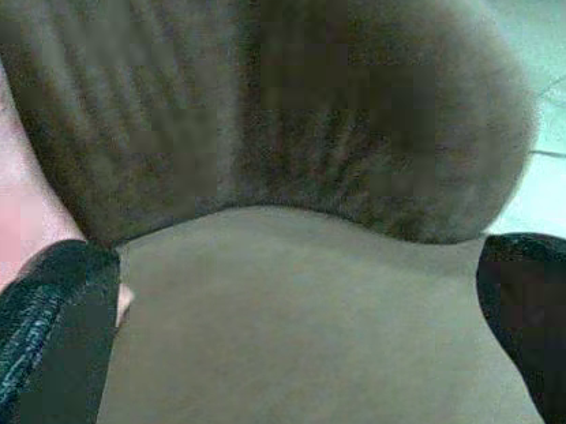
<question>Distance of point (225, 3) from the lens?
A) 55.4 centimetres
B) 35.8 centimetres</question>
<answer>A)</answer>
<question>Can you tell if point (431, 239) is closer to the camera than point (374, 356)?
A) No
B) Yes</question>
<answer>A)</answer>
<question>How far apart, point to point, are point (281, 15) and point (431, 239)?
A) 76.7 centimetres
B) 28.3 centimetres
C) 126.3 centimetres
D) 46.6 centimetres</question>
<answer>B)</answer>
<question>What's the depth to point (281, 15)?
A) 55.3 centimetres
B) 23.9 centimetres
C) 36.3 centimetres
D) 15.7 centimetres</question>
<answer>A)</answer>
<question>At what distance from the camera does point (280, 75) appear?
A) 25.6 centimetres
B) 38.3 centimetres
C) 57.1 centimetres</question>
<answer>C)</answer>
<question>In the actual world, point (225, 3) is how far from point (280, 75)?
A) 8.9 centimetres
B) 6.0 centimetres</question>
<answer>A)</answer>
